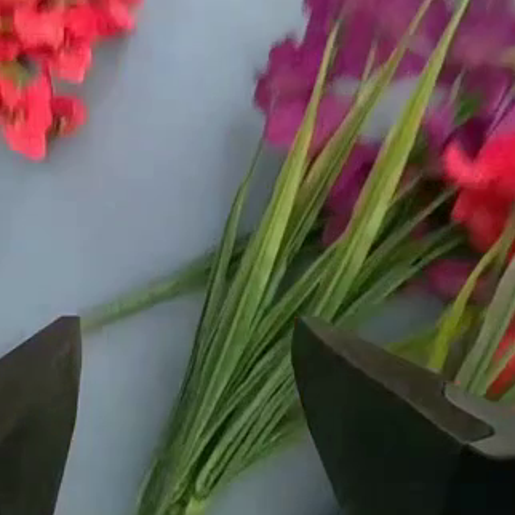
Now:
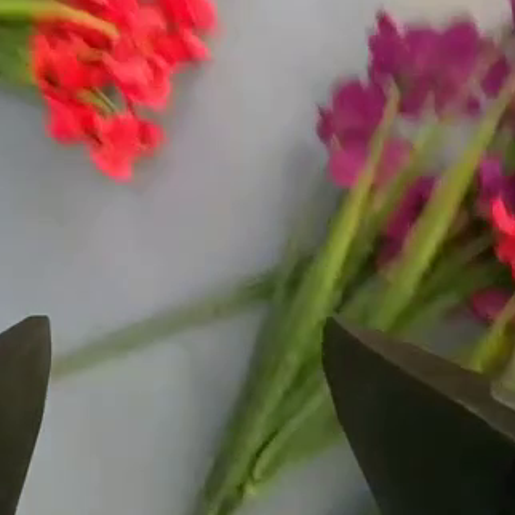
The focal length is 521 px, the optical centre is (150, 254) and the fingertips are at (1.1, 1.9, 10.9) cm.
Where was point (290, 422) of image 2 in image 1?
[233, 425]
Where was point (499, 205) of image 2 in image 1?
[453, 154]
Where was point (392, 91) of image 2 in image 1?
[330, 33]
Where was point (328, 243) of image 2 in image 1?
[270, 214]
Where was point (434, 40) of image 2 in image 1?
out of view
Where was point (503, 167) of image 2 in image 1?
[452, 119]
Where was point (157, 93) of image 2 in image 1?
[76, 62]
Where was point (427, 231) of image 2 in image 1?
[378, 190]
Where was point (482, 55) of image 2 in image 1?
[420, 3]
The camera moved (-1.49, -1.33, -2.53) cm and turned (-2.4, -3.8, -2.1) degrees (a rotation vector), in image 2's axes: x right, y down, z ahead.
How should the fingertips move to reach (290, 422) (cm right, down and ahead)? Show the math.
In image 1: (233, 425)
Lens distortion: small
Without the rotation = (233, 425) rotated by (2.4, 3.8, 2.1) degrees = (262, 407)
Disparity in x = 262 - 290 = -28 px
Pixels from centre = 262 - 150 = 112 px
Depth = (focal length · move right - pixels from centre · move ahead) / disparity = (521 · (-1.49) - 112 · (-2.53)) / (-28) = (-776.29 - (-283.36)) / (-28) = -492.93 / (-28) = 17.6 cm
Right of the camera = (x - centre x) · depth / focal length = (290 - 150) · 17.6 / 521 = 4.7 cm
Down from the camera = (y - centre y) · depth / focal length = (422 - 254) · 17.6 / 521 = 5.7 cm
From the fingertips = (right, down, depth) - fingertips = (4.7, 5.7, 17.6) - (1.1, 1.9, 10.9) = (3.6, 3.8, 6.7) cm
Would closing now pinch that exact spot? no
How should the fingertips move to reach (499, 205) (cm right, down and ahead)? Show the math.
In image 1: (453, 154)
Lens distortion: small
Without the rotation = (453, 154) rotated by (2.4, 3.8, 2.1) degrees = (508, 139)
Disparity in y = 139 - 205 = -66 px
Pixels from centre = 139 - 254 = -115 px
Depth = (focal length · move down - pixels from centre · move ahead) / disparity = (521 · (-1.33) - (-115) · (-2.53)) / (-66) = (-692.93 - 290.95) / (-66) = -983.88 / (-66) = 14.9 cm
Right of the camera = (x - centre x) · depth / focal length = (499 - 150) · 14.9 / 521 = 10.0 cm
Down from the camera = (y - centre y) · depth / focal length = (205 - 254) · 14.9 / 521 = -1.4 cm
From the fingertips = (right, down, depth) - fingertips = (10.0, -1.4, 14.9) - (1.1, 1.9, 10.9) = (8.9, -3.3, 4.0) cm
Would closing now pinch that exact spot? no
